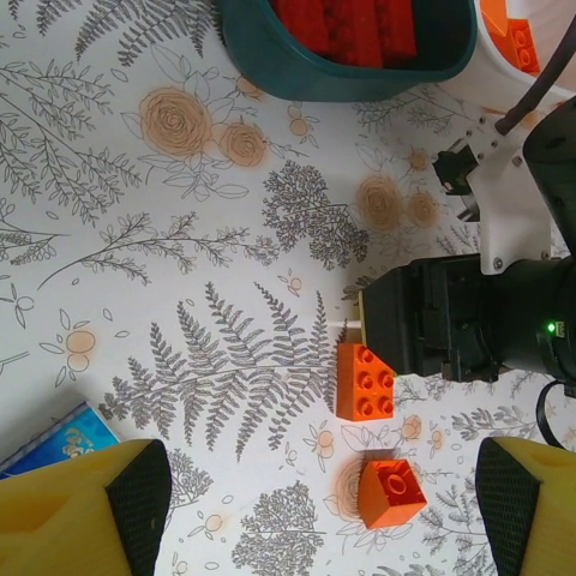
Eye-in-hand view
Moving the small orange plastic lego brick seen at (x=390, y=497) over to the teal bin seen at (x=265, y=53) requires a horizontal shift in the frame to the left.
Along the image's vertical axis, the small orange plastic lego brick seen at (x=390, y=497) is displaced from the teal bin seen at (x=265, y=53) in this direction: down.
